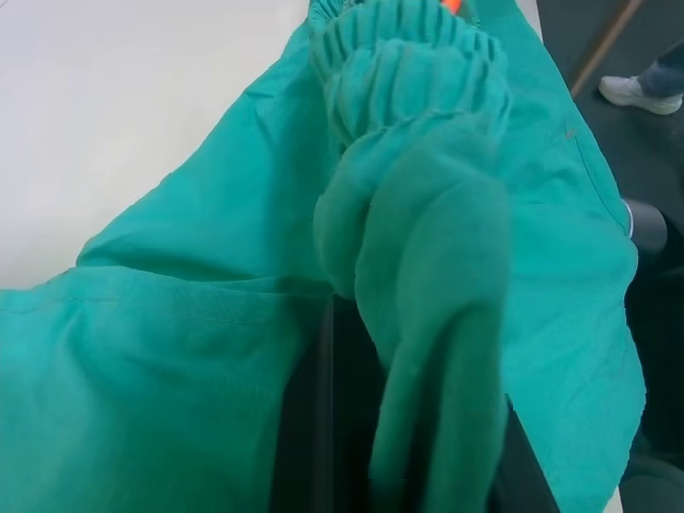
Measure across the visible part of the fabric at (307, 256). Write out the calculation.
Real size ≈ 15.3 cm
Opposite edges: (79, 256), (635, 256)
Size in pixels = 635 - 79 = 556 px
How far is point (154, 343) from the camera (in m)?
0.091
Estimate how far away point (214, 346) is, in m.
0.092
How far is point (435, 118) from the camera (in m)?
0.069
